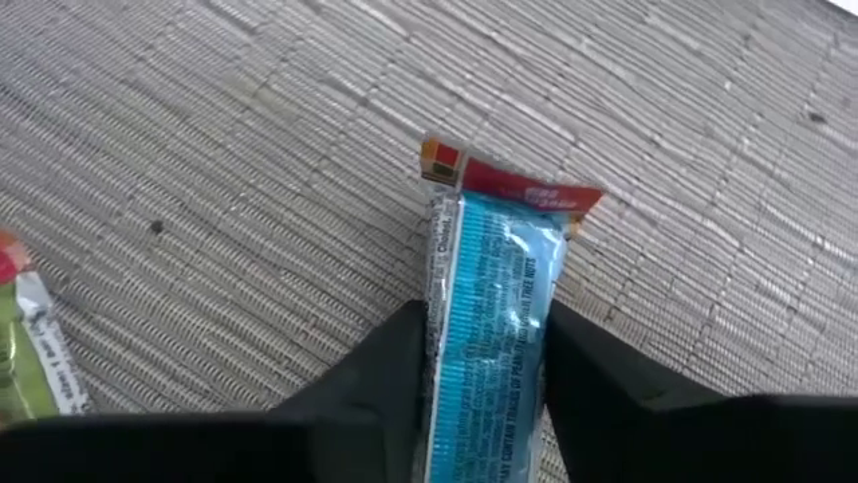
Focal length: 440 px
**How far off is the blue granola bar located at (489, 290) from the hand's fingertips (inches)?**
About 0.8 in.

